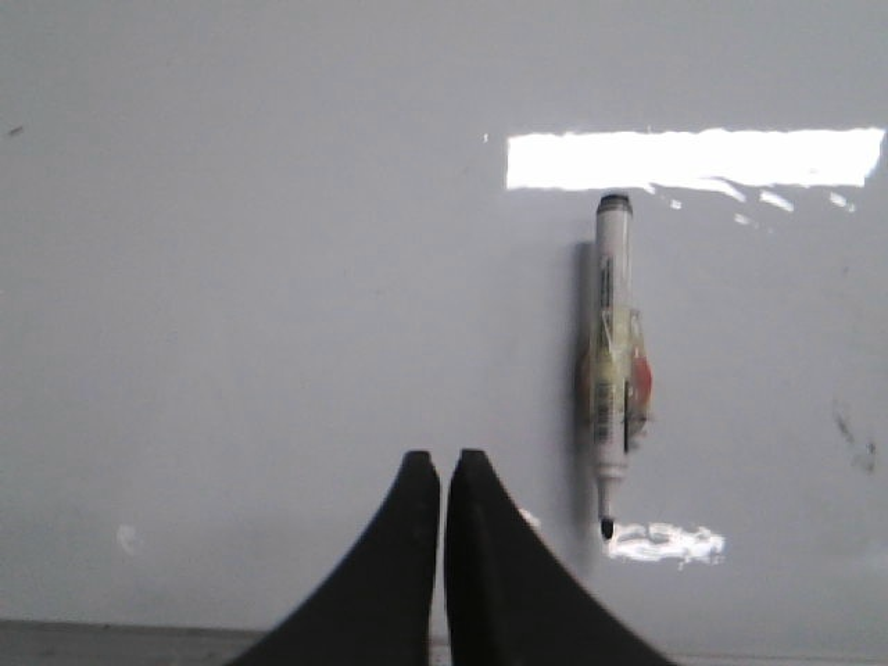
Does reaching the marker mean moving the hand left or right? right
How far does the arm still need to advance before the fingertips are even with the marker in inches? 6.1
